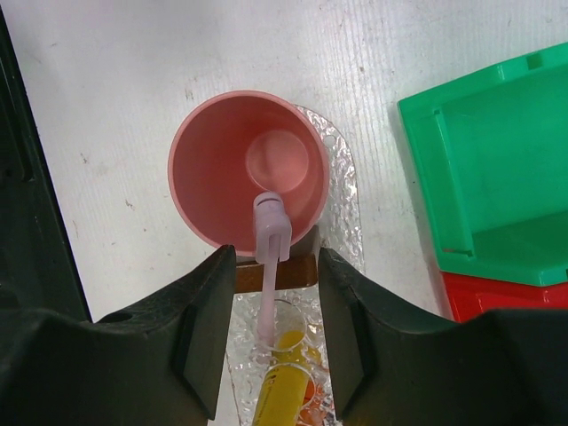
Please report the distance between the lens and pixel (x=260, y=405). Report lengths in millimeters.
197 mm
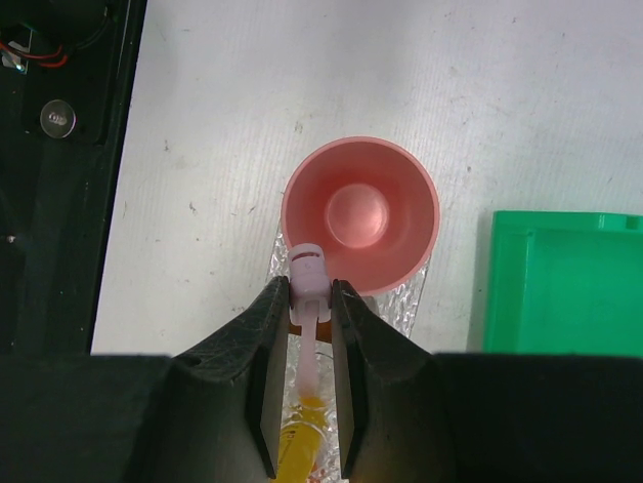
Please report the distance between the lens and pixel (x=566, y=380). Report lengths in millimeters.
33 mm
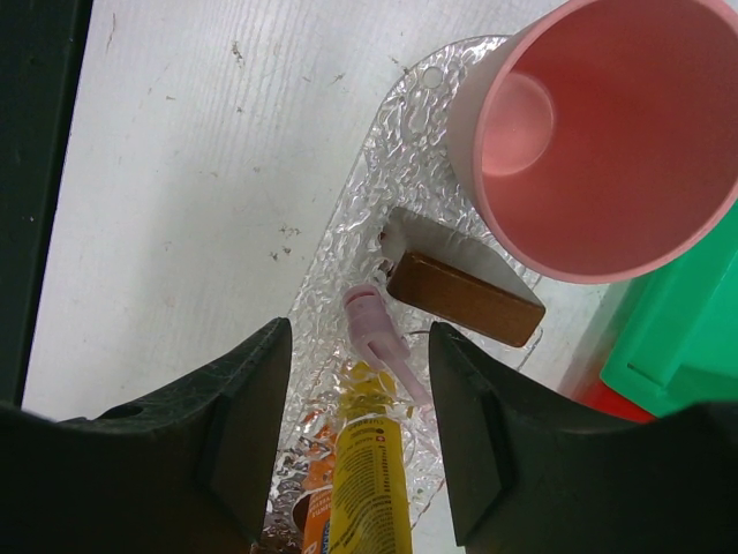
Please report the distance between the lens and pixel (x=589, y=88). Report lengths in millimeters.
182 mm
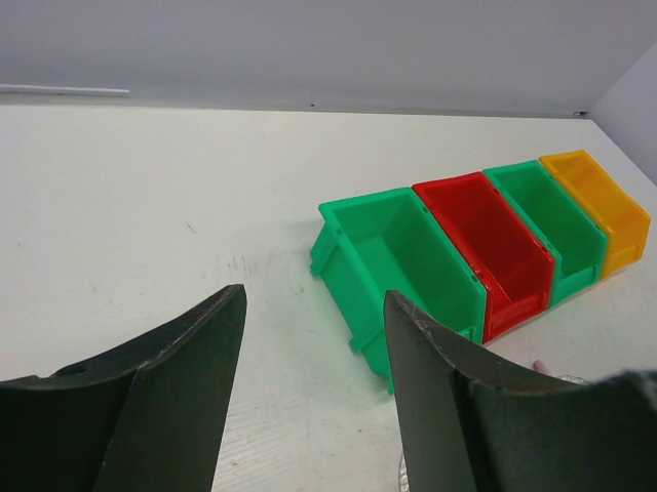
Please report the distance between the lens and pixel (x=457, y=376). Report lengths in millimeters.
71 mm
